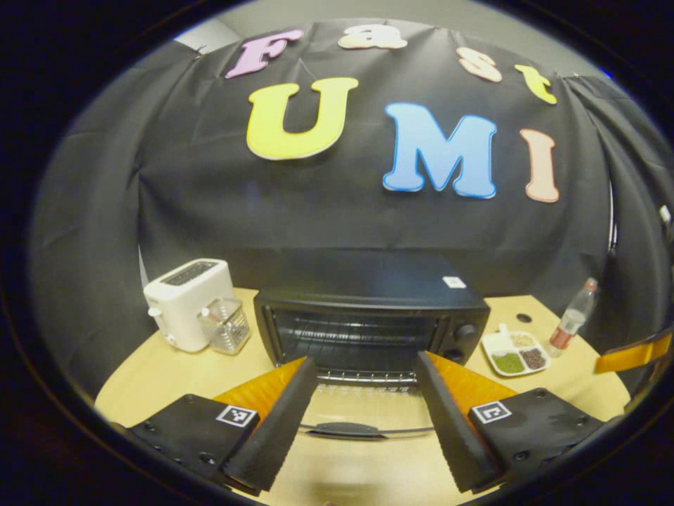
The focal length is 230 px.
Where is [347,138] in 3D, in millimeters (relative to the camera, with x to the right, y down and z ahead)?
(19, -347, 526)

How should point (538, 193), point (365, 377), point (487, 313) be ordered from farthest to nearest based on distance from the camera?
point (538, 193)
point (365, 377)
point (487, 313)

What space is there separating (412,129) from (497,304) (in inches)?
25.84

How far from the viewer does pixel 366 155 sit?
53.7 centimetres

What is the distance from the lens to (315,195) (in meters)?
0.589

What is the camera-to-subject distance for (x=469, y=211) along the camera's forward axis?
544mm

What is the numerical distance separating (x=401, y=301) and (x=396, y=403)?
21.1 centimetres

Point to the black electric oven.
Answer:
(367, 316)

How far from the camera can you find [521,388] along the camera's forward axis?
0.236 metres

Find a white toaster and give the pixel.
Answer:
[189,308]

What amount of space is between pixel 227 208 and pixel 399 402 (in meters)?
0.712

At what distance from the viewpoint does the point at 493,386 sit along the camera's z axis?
0.073 meters

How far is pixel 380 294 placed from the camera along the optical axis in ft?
1.012

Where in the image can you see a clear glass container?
(226, 324)

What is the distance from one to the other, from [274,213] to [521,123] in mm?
879

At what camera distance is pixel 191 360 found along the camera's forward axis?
364 mm

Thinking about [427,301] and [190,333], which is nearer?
[427,301]

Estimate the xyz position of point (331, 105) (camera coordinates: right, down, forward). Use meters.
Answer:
(-0.030, -0.461, 0.496)

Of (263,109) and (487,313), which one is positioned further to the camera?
(263,109)

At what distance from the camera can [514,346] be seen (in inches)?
13.91
